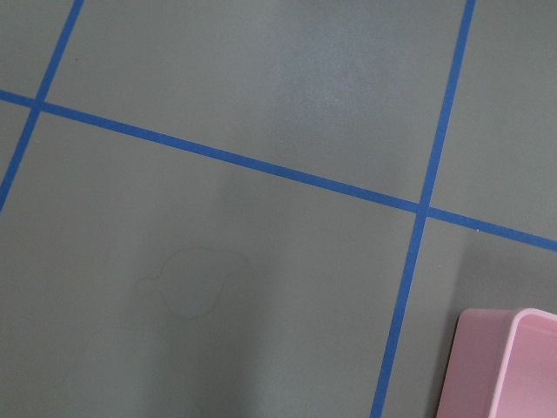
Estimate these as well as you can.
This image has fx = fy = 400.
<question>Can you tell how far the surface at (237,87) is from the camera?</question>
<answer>Roughly 41.1 centimetres from the viewpoint.</answer>
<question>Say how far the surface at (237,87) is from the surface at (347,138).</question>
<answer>Somewhere around 12.4 centimetres.</answer>
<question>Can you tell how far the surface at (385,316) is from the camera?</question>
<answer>Approximately 38.2 centimetres.</answer>
